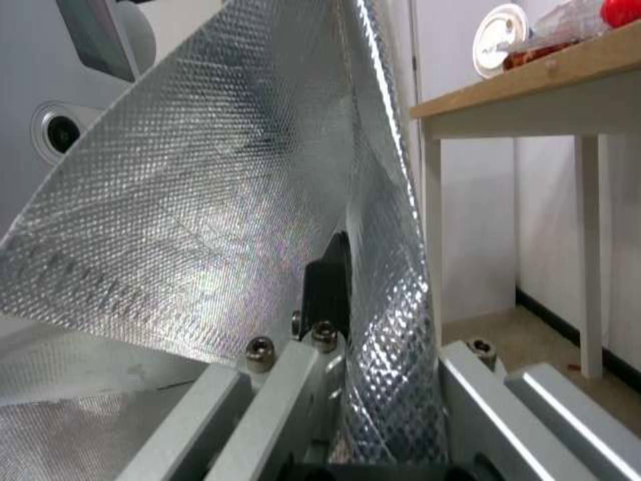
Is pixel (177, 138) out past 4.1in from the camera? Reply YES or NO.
YES

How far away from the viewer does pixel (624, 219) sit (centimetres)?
approximately 93.4cm

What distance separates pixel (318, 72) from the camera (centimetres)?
approximately 15.3cm

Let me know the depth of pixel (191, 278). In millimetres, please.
approximately 173mm

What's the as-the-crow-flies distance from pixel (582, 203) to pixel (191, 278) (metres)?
approximately 1.144m

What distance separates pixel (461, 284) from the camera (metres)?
approximately 1.440m

